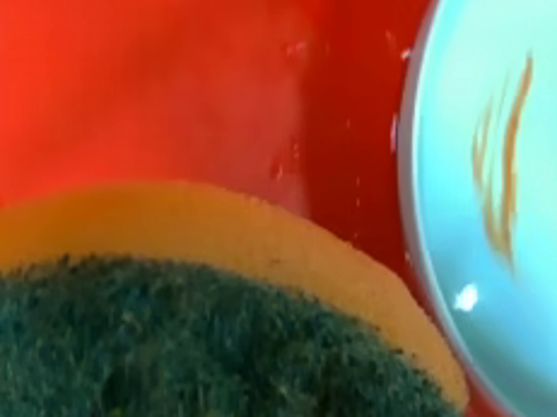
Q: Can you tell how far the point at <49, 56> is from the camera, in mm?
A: 185 mm
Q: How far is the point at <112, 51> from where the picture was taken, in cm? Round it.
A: 19 cm
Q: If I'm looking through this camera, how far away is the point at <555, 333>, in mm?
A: 246 mm
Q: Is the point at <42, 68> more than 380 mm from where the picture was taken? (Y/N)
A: N
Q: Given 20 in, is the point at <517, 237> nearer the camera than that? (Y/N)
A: Y
